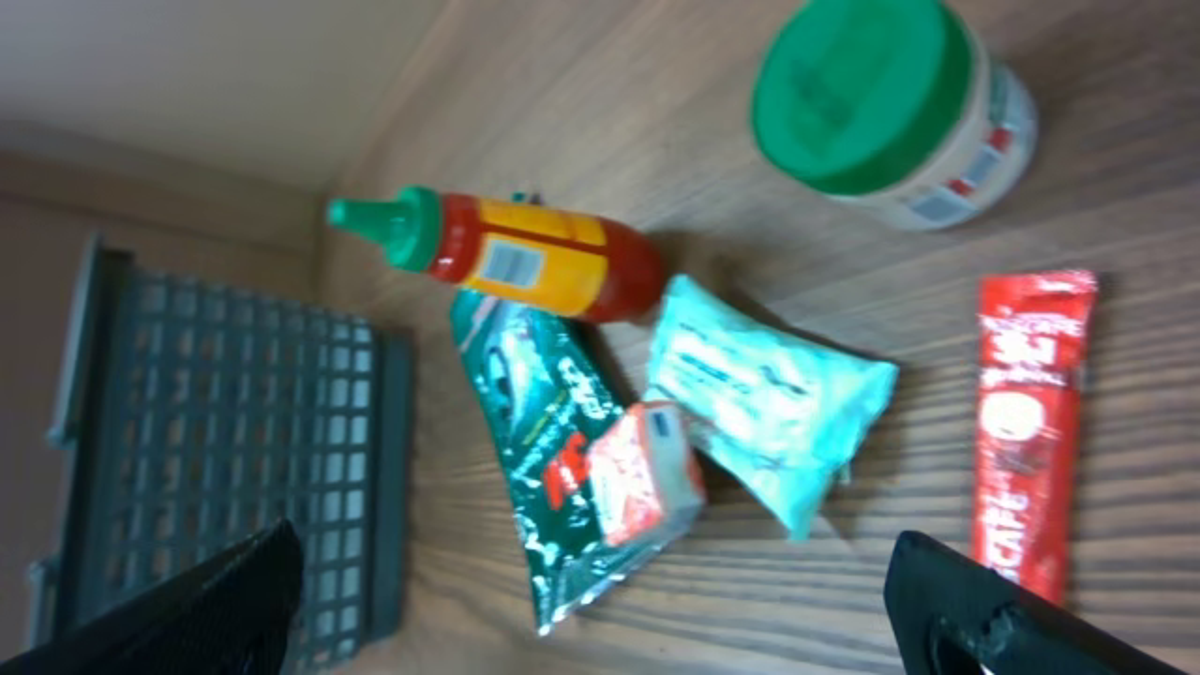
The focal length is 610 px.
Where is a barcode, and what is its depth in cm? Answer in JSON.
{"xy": [514, 261], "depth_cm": 30.2}
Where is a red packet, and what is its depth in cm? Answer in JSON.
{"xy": [1035, 306], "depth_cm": 20.6}
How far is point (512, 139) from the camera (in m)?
0.53
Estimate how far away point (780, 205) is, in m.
0.30
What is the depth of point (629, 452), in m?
0.29
